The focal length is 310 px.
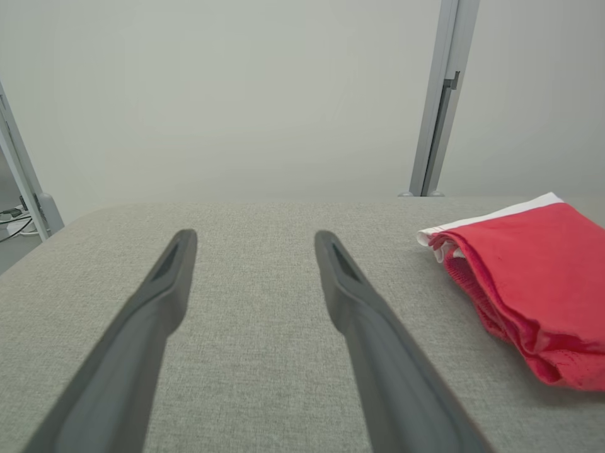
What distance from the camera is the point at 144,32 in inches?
23.29

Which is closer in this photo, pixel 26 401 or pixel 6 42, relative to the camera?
pixel 26 401

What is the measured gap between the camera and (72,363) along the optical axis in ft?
0.69

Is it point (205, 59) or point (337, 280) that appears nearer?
point (337, 280)

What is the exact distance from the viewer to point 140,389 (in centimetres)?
6.0

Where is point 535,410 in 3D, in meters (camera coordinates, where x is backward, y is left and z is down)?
(-0.197, -0.137, 0.109)

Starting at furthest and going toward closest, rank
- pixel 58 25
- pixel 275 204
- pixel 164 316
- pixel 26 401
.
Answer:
pixel 58 25 → pixel 275 204 → pixel 26 401 → pixel 164 316

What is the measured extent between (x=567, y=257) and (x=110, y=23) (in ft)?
2.67

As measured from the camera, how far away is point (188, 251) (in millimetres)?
89

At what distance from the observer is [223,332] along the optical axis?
0.24m

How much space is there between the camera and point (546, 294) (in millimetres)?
218

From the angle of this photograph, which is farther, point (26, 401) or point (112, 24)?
point (112, 24)

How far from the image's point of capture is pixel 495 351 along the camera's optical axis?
22.8 centimetres

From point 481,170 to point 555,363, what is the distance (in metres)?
0.66

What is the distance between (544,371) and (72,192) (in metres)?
1.01

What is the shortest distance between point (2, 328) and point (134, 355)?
295 millimetres

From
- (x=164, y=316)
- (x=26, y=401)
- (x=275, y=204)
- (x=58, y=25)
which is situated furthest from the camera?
(x=58, y=25)

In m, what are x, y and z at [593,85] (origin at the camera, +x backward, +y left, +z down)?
(-0.651, -0.580, -0.281)

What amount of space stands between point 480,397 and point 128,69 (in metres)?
0.79

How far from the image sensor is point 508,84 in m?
0.65

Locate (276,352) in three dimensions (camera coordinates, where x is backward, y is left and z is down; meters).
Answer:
(-0.225, 0.019, 0.090)

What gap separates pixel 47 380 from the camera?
20.0 centimetres

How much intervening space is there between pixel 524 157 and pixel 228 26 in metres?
0.69
